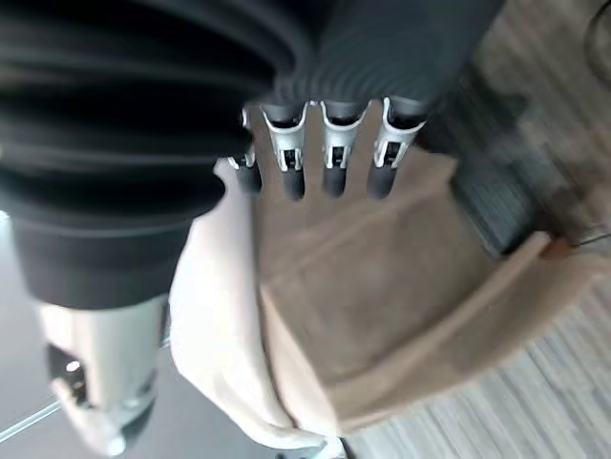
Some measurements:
which is nearer, pixel (415,414) or pixel (560,408)
Answer:
pixel (560,408)
Pixel (596,220) and pixel (474,417): distance? In mm, please. Number only.
Answer:
641
Is the gap between the camera and pixel (596,220) smaller than 1000 mm? Yes or no?
Answer:
Yes.
Looking at this photo, is pixel (474,417) or pixel (361,172) farther from where the picture was taken?
Answer:
pixel (474,417)
What's the depth to pixel (562,272)? In mm, please. Number only.
Answer:
463
How much is the distance from pixel (361,172) to pixel (415,414)? In mm, please. Number only.
Answer:
982
Depth estimate for pixel (61,297), please. In mm, please. Number only.
Answer:
81
